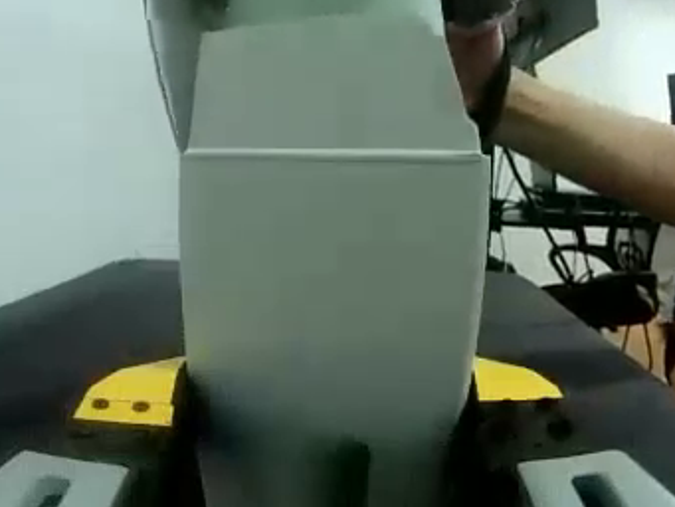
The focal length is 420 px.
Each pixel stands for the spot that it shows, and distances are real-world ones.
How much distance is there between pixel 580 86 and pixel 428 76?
2.739m

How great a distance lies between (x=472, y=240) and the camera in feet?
0.257

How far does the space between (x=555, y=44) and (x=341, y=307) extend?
0.772 metres

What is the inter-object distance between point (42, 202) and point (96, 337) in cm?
23.6

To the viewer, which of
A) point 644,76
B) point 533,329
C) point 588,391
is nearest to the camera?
point 588,391

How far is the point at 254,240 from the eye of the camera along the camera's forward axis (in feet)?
0.277

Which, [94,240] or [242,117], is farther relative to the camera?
[94,240]

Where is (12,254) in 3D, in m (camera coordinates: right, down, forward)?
(-0.400, 0.021, 0.408)

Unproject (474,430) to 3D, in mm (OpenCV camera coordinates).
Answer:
(29, 39, 81)

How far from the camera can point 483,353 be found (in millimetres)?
376

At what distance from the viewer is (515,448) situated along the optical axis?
0.070 m

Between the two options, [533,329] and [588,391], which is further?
[533,329]

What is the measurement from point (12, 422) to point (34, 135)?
1.276 ft

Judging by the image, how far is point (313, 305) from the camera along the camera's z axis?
0.277 feet

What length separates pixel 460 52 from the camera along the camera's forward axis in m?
0.191

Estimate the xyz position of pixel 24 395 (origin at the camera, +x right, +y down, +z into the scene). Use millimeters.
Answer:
(-229, 120, 239)

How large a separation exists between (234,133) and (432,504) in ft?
0.330

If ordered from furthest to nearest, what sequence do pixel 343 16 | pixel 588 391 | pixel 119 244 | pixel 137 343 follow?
1. pixel 119 244
2. pixel 137 343
3. pixel 588 391
4. pixel 343 16

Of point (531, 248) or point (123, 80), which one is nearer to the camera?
point (123, 80)

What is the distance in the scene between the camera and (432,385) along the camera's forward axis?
85 mm

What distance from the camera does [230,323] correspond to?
89 millimetres

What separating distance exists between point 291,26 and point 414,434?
0.305 ft

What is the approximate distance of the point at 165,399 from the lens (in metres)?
0.088
